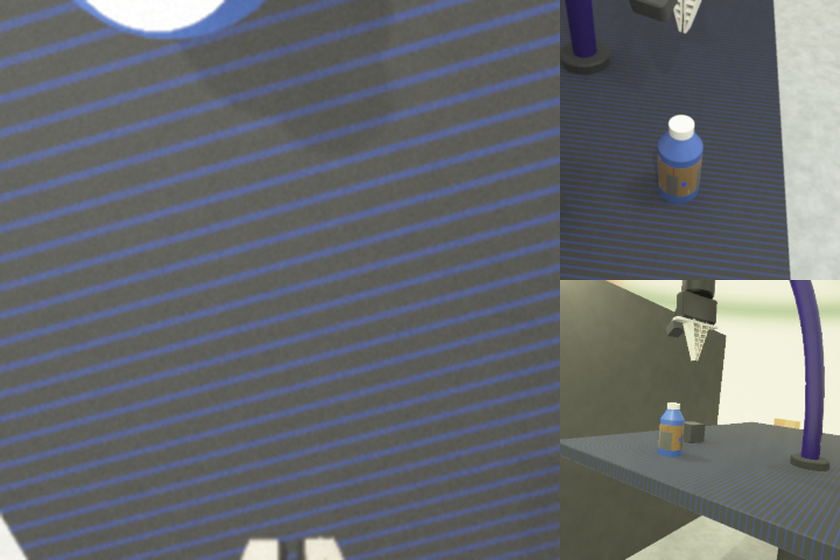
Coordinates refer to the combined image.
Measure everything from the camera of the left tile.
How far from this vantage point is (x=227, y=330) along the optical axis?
13.59 inches

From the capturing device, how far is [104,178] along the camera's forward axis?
1.022 feet

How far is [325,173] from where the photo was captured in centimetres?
31.4

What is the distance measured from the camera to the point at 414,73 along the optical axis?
0.976 feet

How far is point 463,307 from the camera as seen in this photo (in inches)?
13.58

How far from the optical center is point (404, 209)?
32.3 cm
